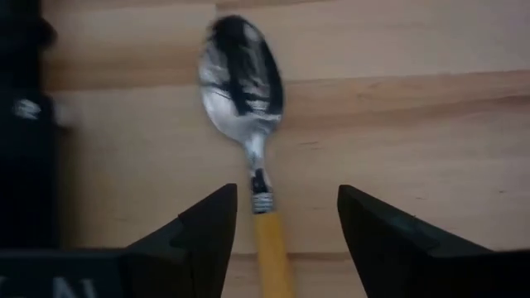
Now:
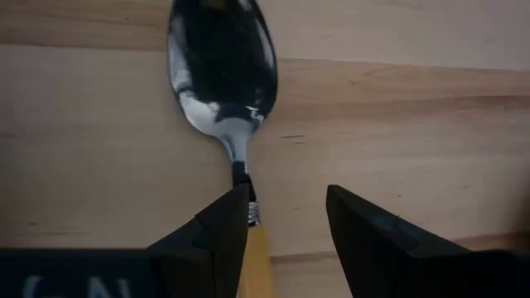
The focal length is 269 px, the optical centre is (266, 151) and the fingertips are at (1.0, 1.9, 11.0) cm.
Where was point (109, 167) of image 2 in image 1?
[161, 170]
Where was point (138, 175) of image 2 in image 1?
[181, 176]
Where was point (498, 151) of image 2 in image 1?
out of view
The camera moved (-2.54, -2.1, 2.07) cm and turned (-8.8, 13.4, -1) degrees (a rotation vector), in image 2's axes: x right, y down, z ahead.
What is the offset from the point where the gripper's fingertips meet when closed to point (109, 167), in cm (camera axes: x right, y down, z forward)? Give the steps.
Match in image 1: (161, 170)
Lens distortion: small
Corrected for the turn = (161, 170) rotated by (8.8, -13.4, 1) degrees = (79, 125)
Disparity in y = 125 - 167 = -42 px
Pixels from centre = 125 - 151 = -26 px
Depth = (focal length * move down - pixels from centre * move ahead) / disparity = (269 * (-2.1) - (-26) * 2.07) / (-42) = (-564.9 - (-53.82)) / (-42) = -511.08 / (-42) = 12.2 cm
Right of the camera = (x - centre x) * depth / focal length = (109 - 266) * 12.2 / 269 = -7.1 cm
Down from the camera = (y - centre y) * depth / focal length = (167 - 151) * 12.2 / 269 = 0.7 cm
Offset = (right, down, depth) - fingertips = (-7.1, 0.7, 12.2) - (1.0, 1.9, 11.0) = (-8.1, -1.2, 1.2) cm
Would the fingertips close on that exact spot? no
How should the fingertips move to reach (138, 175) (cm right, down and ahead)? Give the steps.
Match in image 1: (181, 176)
Lens distortion: small
Corrected for the turn = (181, 176) rotated by (8.8, -13.4, 1) degrees = (105, 133)
Disparity in y = 133 - 175 = -42 px
Pixels from centre = 133 - 151 = -18 px
Depth = (focal length * move down - pixels from centre * move ahead) / disparity = (269 * (-2.1) - (-18) * 2.07) / (-42) = (-564.9 - (-37.26)) / (-42) = -527.64 / (-42) = 12.6 cm
Right of the camera = (x - centre x) * depth / focal length = (138 - 266) * 12.6 / 269 = -6.0 cm
Down from the camera = (y - centre y) * depth / focal length = (175 - 151) * 12.6 / 269 = 1.1 cm
Offset = (right, down, depth) - fingertips = (-6.0, 1.1, 12.6) - (1.0, 1.9, 11.0) = (-7.0, -0.8, 1.6) cm
Would the fingertips close on that exact spot? no
